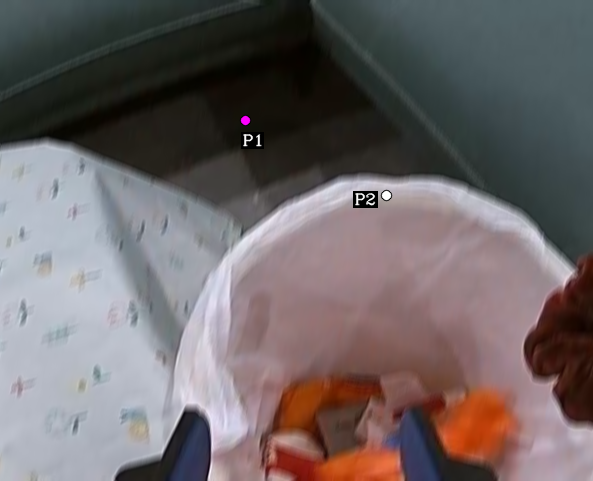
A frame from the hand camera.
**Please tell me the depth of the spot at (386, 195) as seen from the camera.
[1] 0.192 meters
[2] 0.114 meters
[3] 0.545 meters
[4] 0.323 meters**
4

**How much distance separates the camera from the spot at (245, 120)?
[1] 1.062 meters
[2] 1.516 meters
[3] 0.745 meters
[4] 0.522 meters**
1

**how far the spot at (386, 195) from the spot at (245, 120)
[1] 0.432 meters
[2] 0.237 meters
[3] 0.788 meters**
3

